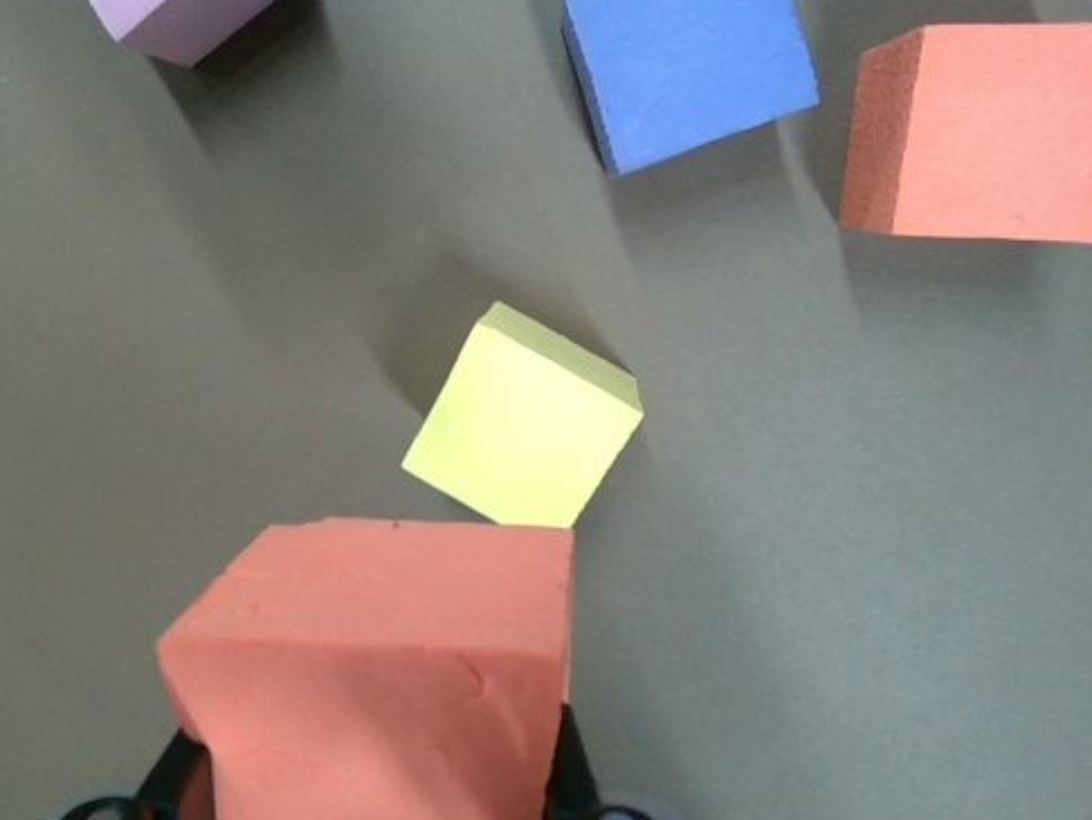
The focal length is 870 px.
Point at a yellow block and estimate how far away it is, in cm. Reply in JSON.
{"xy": [529, 423], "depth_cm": 29.7}
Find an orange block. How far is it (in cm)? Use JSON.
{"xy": [994, 131], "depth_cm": 25.1}
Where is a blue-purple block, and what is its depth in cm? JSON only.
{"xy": [684, 30], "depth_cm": 25.7}
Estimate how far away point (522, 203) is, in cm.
33.4
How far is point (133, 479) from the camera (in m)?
0.394
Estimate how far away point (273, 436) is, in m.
0.378
